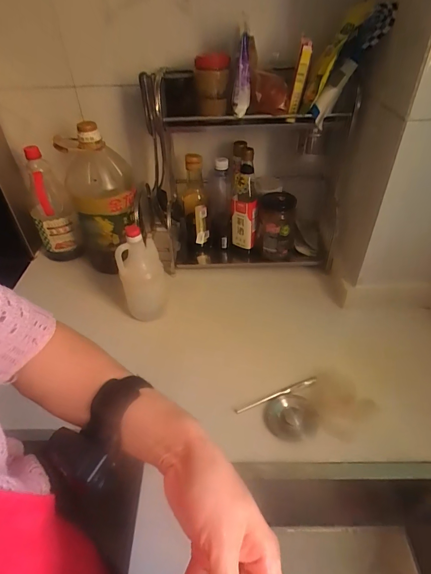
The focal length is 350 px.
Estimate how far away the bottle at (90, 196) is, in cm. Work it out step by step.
Edges: (72, 137), (115, 274)
Real size ≈ 33.8 cm
Size in pixels = √((115 − 72)² + (274 − 137)²) = 144 px
Depth = focal length × real size / size in pixels = 350 × 33.8 / 144 = 82.2 cm
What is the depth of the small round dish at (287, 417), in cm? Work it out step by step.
Edges: (262, 417), (318, 417)
Real size ≈ 9.5 cm
Size in pixels = 318 − 262 = 56 px
Depth = focal length × real size / size in pixels = 350 × 9.5 / 56 = 59.4 cm
